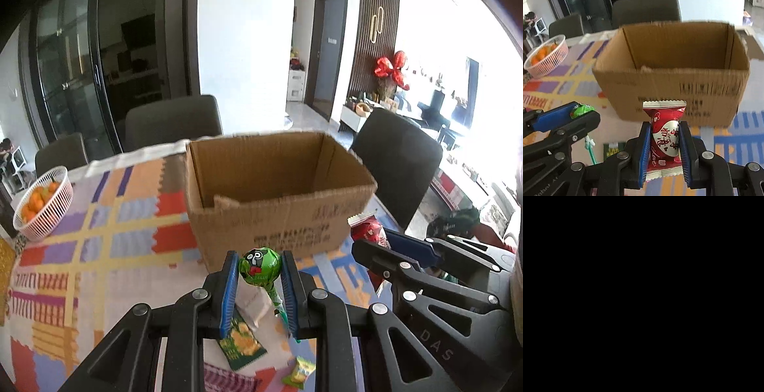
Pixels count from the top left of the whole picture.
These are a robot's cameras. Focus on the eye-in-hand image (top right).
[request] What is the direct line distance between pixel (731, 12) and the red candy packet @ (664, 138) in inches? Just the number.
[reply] 57.0
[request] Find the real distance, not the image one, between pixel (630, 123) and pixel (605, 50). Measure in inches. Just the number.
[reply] 6.4
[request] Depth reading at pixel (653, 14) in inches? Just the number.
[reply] 27.2
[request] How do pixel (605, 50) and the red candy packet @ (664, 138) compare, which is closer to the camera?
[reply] red candy packet @ (664, 138)
